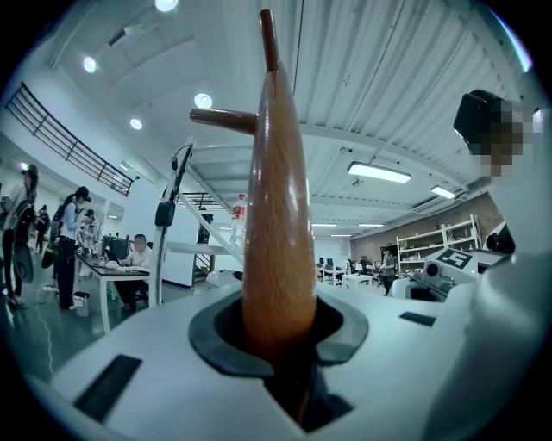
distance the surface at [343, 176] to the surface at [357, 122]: 1235 mm
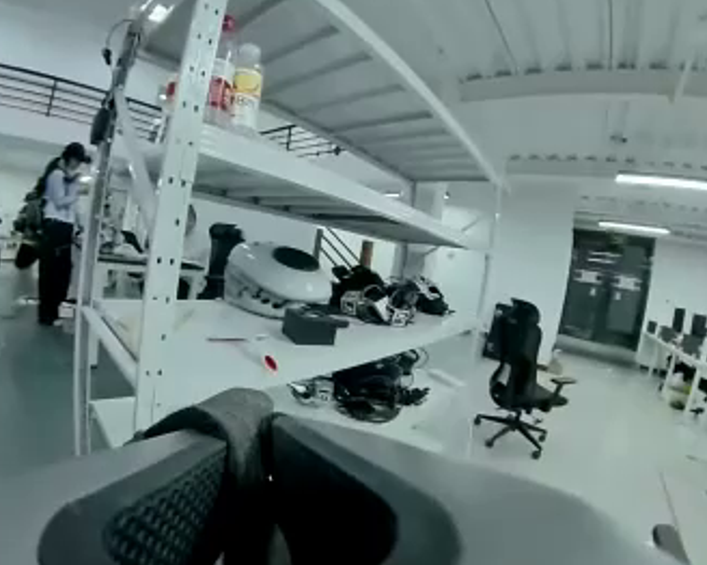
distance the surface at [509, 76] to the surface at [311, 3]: 2439 mm
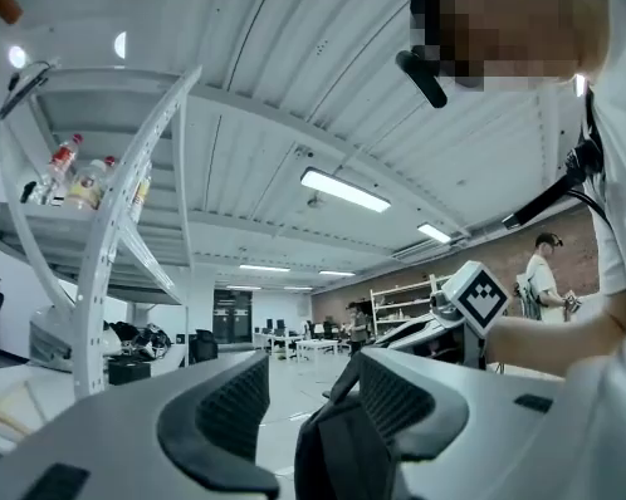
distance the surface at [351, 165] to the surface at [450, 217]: 2616 mm
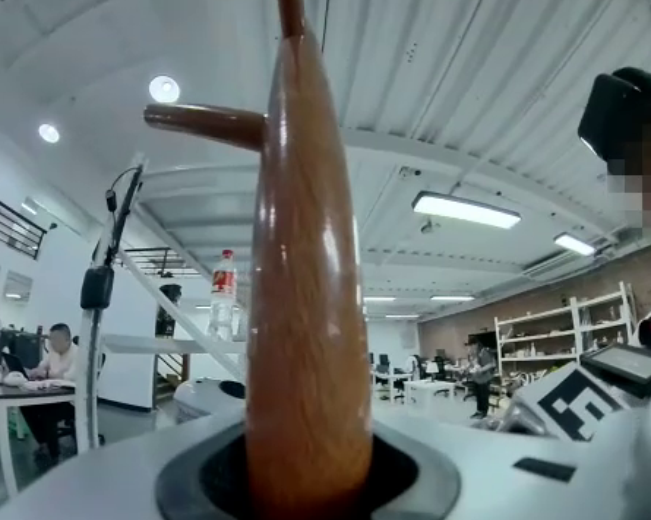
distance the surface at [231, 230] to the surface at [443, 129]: 1696 mm
